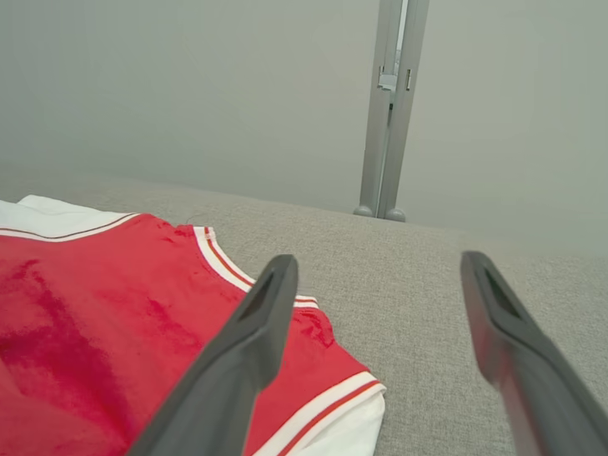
By my estimate, the spot at pixel (361, 254) is 39.3 cm from the camera.
The distance from the camera to the spot at pixel (485, 398) is 24.5 cm.
The spot at pixel (28, 59) is at a depth of 85.0 cm.
The spot at pixel (577, 177) is at a depth of 67.8 cm.
